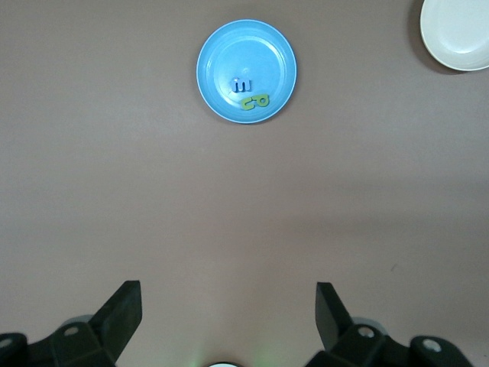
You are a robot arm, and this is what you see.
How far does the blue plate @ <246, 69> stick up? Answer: 2.0 centimeters
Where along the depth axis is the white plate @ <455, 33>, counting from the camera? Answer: 57.8 centimeters
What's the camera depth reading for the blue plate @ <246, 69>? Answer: 60.4 centimeters
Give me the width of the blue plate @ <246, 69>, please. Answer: 19.8 centimeters
